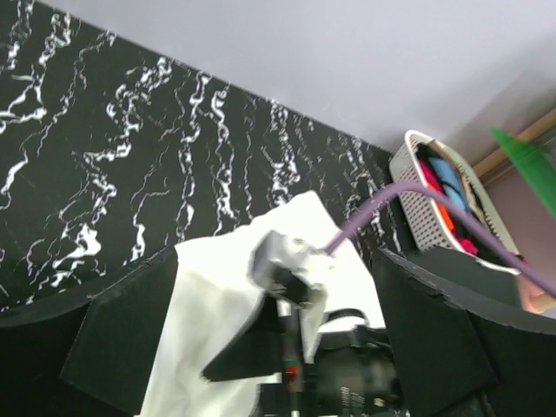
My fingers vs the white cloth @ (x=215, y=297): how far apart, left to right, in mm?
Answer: 76mm to the left, more or less.
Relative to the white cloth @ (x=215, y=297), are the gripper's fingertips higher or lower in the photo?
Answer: The gripper's fingertips are higher in the photo.
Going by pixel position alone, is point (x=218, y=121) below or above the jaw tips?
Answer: In the 2D image, point (x=218, y=121) is above the jaw tips.
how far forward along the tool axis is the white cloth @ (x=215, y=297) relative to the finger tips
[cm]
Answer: Close to 10.2cm.
